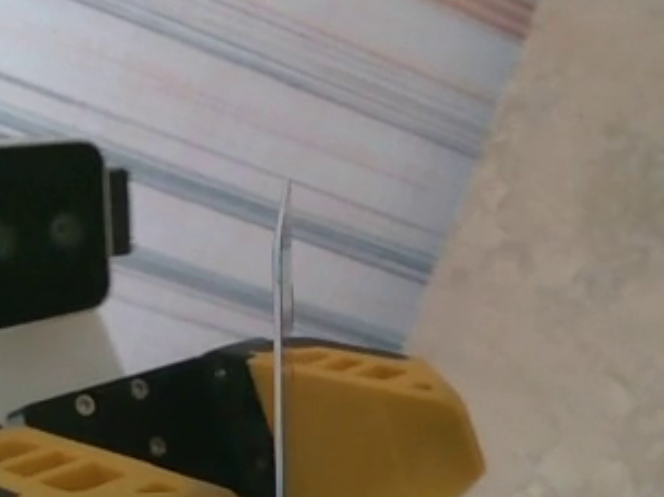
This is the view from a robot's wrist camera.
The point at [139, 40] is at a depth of 26.0 in.
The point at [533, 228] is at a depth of 22.4 in.
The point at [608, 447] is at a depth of 17.0 in.
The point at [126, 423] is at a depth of 7.9 in.
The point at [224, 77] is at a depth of 26.9 in.
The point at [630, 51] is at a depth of 20.8 in.
